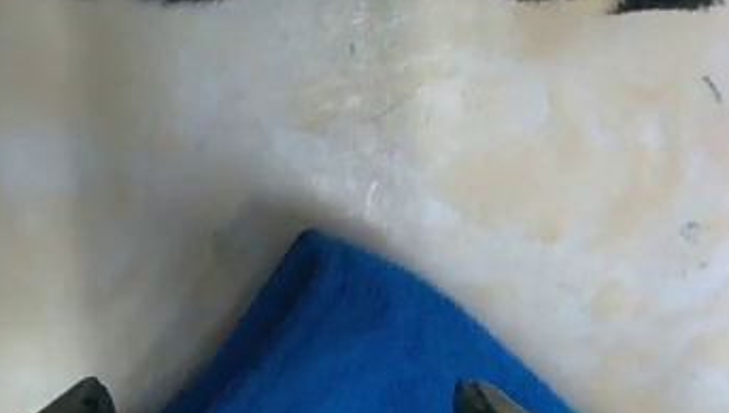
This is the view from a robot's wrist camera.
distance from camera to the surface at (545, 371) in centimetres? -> Its depth is about 20.7 cm.
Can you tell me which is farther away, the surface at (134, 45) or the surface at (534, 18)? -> The more distant is the surface at (534, 18).
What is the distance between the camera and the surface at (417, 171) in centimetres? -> Estimated at 18.1 cm.
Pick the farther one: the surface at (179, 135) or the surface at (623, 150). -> The surface at (623, 150), I'd say.
